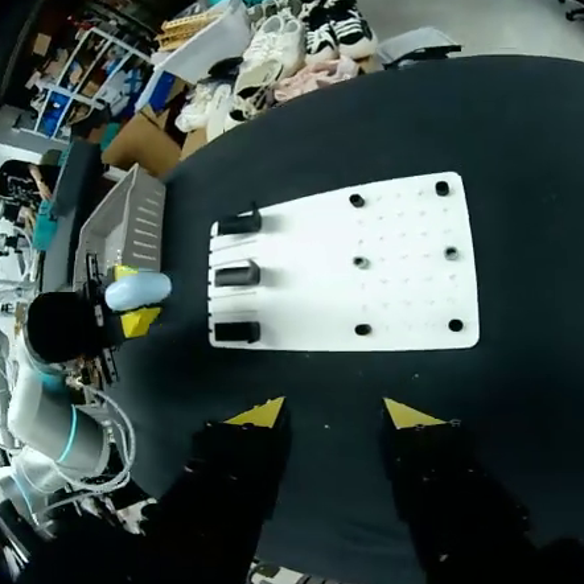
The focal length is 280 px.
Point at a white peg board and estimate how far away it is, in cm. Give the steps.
Location: (309, 301)
Edge pixels: (337, 190), (345, 350)
Span in the image = sqrt((345 - 337)**2 + (350 - 190)**2) = 160 px
Physical span ~ 15.6 cm
Distance from the camera = focal length * physical span / span in the image = 280 * 15.6 / 160 = 27.3 cm
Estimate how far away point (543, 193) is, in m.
0.194
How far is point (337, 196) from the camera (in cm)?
26.6
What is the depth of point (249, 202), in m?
0.325
